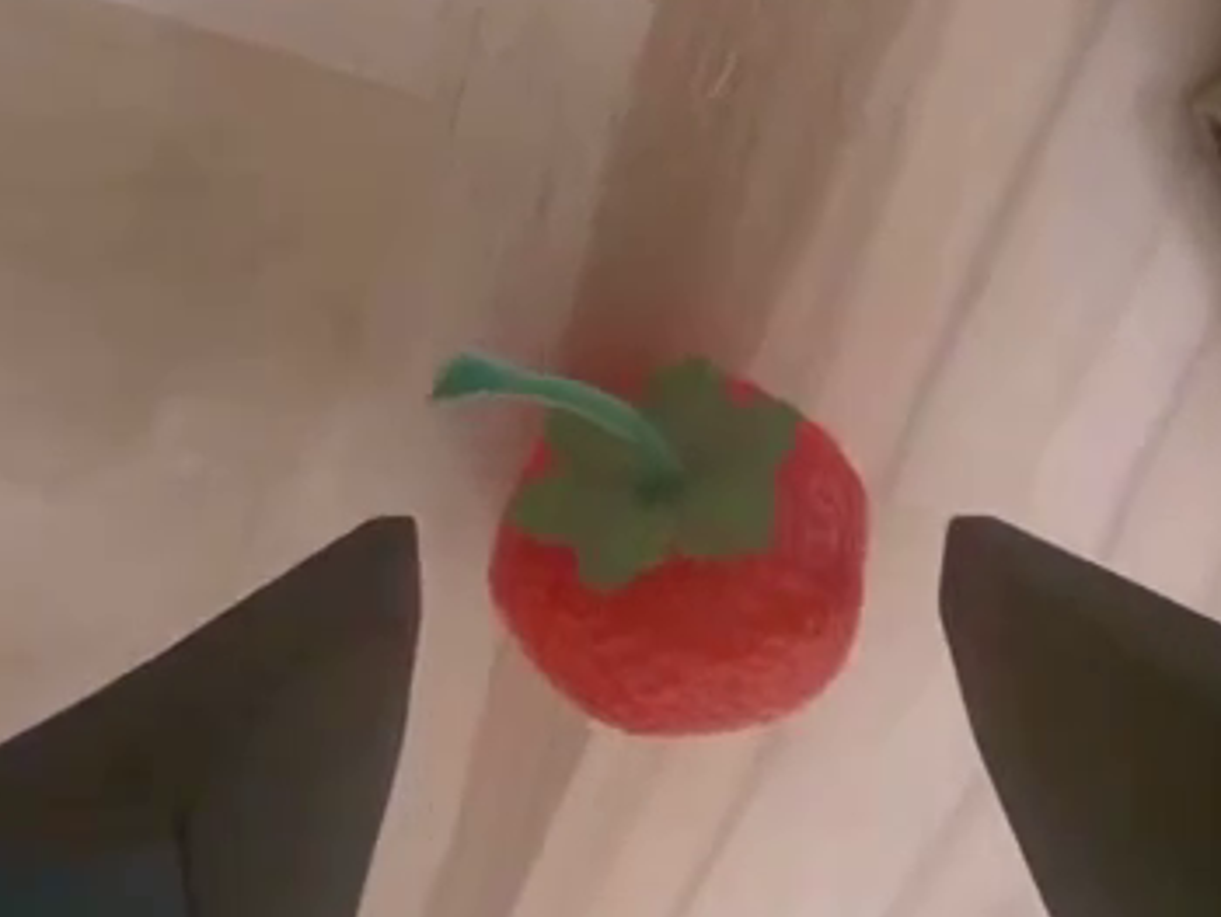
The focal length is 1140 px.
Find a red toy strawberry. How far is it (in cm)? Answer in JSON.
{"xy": [682, 531], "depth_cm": 10.6}
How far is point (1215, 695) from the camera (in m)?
0.069
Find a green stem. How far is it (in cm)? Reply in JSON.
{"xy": [535, 385], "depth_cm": 10.3}
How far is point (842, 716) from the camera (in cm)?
17.1
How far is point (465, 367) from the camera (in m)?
0.110
